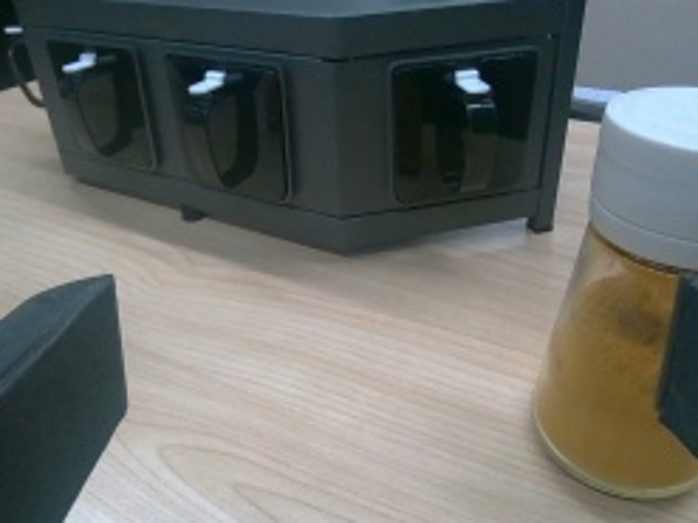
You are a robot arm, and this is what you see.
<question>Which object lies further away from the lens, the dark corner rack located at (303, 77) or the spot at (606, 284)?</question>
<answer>The dark corner rack located at (303, 77)</answer>
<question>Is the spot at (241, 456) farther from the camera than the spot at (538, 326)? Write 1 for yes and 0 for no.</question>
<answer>0</answer>
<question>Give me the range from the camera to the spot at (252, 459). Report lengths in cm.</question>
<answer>24.5 cm</answer>
